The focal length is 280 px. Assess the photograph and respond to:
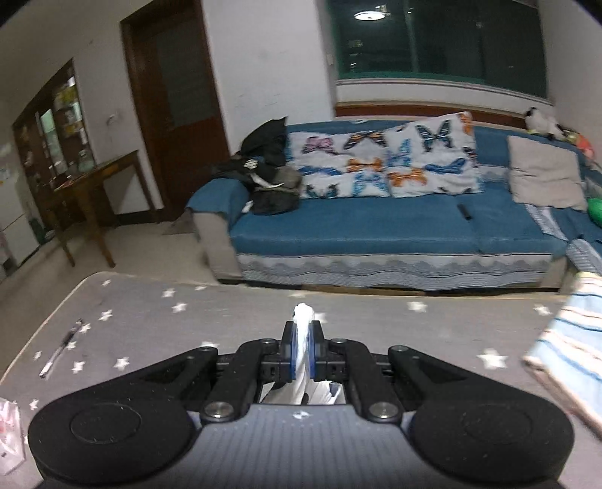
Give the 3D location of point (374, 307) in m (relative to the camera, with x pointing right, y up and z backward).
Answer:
(0.093, -0.061, -0.348)

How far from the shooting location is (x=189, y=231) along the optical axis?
2189mm

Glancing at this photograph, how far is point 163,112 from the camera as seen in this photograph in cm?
204.3

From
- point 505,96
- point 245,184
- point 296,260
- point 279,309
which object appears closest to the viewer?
point 279,309

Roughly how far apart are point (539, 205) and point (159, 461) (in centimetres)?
184.5

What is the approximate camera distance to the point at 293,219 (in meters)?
1.301

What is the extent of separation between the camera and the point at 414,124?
1.367m

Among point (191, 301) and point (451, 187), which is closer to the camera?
point (191, 301)

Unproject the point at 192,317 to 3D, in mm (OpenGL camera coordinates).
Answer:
(-160, -83, -378)

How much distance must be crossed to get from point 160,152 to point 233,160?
4.060 feet

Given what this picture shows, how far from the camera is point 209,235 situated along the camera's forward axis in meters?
1.283

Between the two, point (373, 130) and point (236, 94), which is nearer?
point (373, 130)

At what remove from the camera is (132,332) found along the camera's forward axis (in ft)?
1.187

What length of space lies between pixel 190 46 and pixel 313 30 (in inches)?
40.03

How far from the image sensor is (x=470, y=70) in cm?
168.6

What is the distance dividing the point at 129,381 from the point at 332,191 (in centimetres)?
146.1

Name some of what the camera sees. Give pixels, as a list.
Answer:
- striped folded cloth (568, 354)
- pen (59, 350)

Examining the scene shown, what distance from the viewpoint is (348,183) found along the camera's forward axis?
4.744ft
